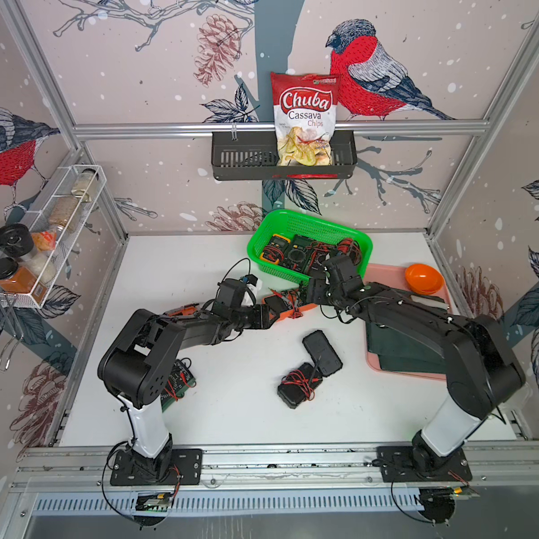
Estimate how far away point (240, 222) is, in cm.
125.0
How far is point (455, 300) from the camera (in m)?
1.060
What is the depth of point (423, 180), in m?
1.138
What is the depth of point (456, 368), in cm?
47.8
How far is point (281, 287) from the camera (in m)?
1.065
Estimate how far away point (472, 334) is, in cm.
51.6
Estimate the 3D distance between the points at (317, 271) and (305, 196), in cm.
29.4
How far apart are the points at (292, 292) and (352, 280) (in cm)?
30.8
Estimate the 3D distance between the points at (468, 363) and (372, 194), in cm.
82.0
